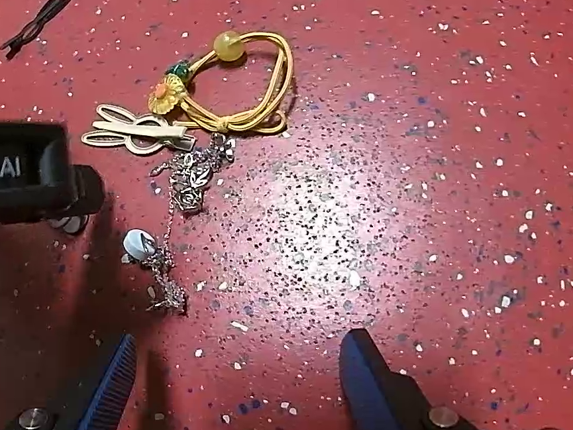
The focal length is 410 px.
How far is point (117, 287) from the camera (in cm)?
15.4
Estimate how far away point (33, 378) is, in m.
0.153
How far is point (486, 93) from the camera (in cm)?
13.9
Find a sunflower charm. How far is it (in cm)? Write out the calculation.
Pixel: (167, 95)
Edges: (151, 112), (182, 78)
Size in the image = √((182 - 151)² + (112 - 78)²) = 46 px
Physical size ≈ 1.9 cm
Distance from the camera = focal length × physical size / size in the image = 410 × 1.9 / 46 = 16.9 cm
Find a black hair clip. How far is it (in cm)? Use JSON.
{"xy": [53, 5], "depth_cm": 21.5}
